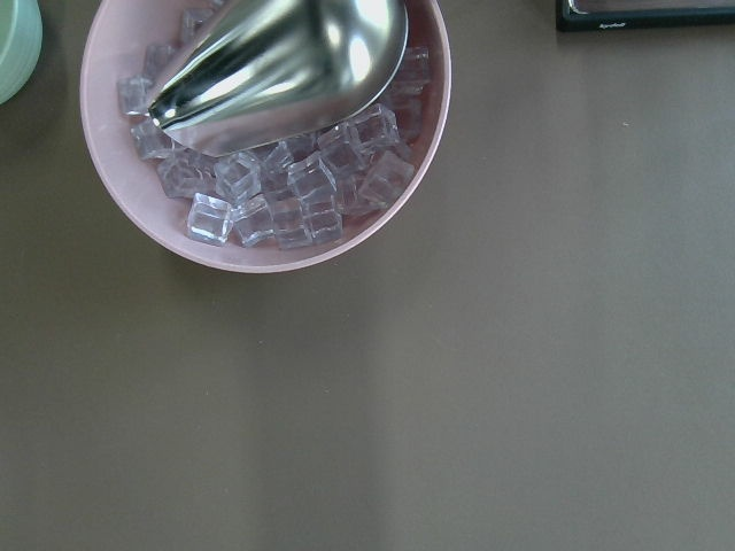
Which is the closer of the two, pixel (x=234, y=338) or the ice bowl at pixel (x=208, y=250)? ice bowl at pixel (x=208, y=250)
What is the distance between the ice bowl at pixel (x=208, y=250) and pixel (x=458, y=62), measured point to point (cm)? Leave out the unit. 20.7
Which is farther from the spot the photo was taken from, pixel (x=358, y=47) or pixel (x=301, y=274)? pixel (x=301, y=274)
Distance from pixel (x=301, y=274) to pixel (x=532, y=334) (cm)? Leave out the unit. 16.0
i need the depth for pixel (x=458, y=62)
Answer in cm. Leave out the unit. 35.7
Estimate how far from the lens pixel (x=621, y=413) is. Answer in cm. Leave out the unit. 34.5
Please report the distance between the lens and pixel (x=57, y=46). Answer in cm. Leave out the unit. 38.8
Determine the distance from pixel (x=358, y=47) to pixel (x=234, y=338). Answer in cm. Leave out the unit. 21.1
